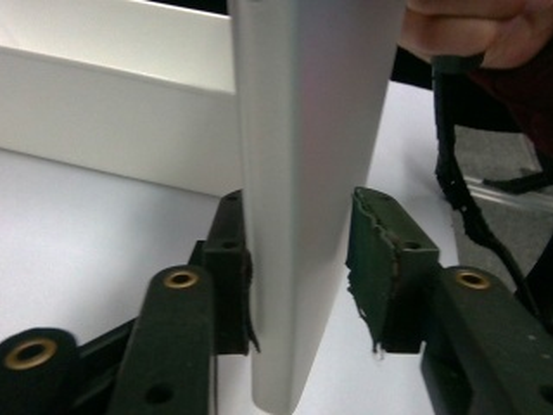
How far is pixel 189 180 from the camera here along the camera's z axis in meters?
0.265

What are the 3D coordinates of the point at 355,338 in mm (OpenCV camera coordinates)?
(46, 78, 223)

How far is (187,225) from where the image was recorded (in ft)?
0.855

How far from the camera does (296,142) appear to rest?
0.072 m

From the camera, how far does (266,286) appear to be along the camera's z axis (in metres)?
0.089

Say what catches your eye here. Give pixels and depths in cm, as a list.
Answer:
- phone [301, 156]: 7.5 cm

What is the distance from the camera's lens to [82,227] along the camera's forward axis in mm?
248

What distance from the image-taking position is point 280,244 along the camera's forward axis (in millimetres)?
83

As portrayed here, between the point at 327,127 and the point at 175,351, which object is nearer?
the point at 175,351

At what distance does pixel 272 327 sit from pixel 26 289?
188 millimetres

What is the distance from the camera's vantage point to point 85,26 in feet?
0.940

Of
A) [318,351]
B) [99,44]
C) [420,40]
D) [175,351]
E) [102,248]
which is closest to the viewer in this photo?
[175,351]

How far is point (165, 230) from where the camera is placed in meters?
0.255

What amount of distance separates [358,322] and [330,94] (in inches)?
7.14

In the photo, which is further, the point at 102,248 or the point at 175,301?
the point at 102,248

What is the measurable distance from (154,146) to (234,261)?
0.189 m

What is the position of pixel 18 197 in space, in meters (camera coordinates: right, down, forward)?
(-0.180, -0.007, 0.257)

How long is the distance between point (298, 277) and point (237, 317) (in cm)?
1.7
